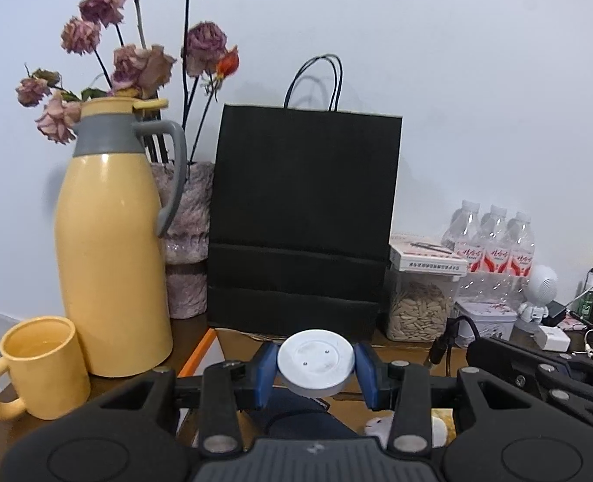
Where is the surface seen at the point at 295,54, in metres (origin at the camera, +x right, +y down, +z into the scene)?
(-0.007, -0.327, 0.495)

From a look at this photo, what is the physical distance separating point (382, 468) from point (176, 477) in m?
0.039

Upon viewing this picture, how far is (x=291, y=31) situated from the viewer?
1.592ft

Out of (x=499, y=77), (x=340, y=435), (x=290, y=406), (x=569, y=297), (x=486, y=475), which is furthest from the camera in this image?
(x=569, y=297)

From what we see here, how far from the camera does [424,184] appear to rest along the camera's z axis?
0.531 m

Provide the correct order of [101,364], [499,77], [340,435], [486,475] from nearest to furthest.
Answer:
[486,475]
[340,435]
[101,364]
[499,77]

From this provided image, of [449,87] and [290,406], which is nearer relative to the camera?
[290,406]

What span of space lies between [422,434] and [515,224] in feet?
1.981

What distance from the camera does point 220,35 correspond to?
0.332 meters

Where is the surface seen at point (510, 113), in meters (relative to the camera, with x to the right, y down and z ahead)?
(0.404, -0.259, 0.488)

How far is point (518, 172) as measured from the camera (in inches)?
20.08

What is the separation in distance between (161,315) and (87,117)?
25.2 cm

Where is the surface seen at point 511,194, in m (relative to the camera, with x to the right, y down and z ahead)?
(0.410, -0.099, 0.520)

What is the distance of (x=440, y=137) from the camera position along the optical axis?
0.511 metres

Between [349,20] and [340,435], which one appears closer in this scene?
[340,435]

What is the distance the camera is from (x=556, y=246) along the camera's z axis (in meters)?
0.532

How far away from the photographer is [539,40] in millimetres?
442

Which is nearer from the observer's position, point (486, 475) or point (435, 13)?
point (486, 475)

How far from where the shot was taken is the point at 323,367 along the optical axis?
134 millimetres

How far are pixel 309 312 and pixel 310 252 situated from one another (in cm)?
8.9

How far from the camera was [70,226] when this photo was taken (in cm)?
27.9

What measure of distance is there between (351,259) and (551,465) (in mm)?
410

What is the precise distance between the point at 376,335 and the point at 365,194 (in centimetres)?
22.1
